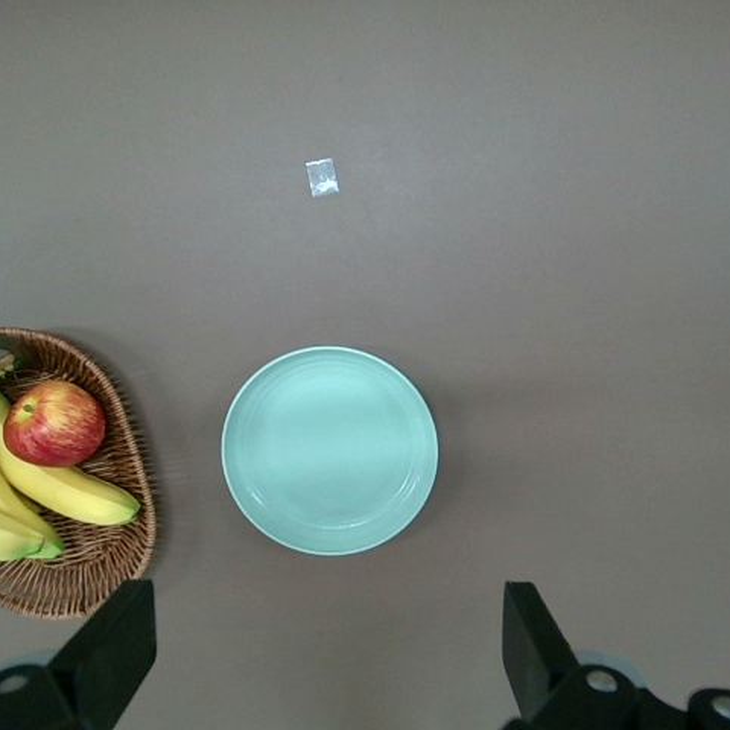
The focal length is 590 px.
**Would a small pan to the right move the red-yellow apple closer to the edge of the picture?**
yes

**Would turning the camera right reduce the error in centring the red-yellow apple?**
no

